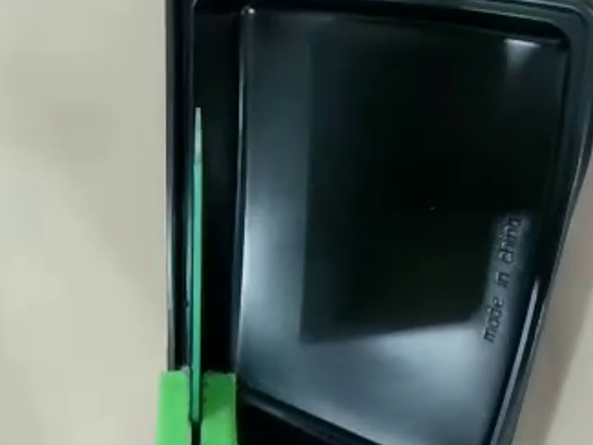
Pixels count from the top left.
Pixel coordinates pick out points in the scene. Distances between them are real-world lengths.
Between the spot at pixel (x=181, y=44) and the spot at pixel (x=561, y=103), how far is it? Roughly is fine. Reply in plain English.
The segment joining the spot at pixel (x=561, y=103) and the spot at pixel (x=181, y=44) has a length of 12 cm.
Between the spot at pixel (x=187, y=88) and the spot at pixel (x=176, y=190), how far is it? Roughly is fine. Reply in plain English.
The segment joining the spot at pixel (x=176, y=190) and the spot at pixel (x=187, y=88) has a length of 4 cm.
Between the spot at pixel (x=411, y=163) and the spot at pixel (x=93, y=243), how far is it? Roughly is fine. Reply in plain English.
The segment joining the spot at pixel (x=93, y=243) and the spot at pixel (x=411, y=163) has a length of 17 cm.
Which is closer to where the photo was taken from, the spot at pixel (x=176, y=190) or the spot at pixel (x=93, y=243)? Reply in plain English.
Checking the spot at pixel (x=176, y=190) against the spot at pixel (x=93, y=243), the one with less depth is the spot at pixel (x=176, y=190).
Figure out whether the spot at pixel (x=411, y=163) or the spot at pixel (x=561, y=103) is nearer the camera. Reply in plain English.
In this photo, of the spot at pixel (x=561, y=103) and the spot at pixel (x=411, y=163), the one closer to the camera is the spot at pixel (x=561, y=103).
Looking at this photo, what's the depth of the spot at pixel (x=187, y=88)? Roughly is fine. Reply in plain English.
The spot at pixel (x=187, y=88) appears at a camera distance of 22 cm.
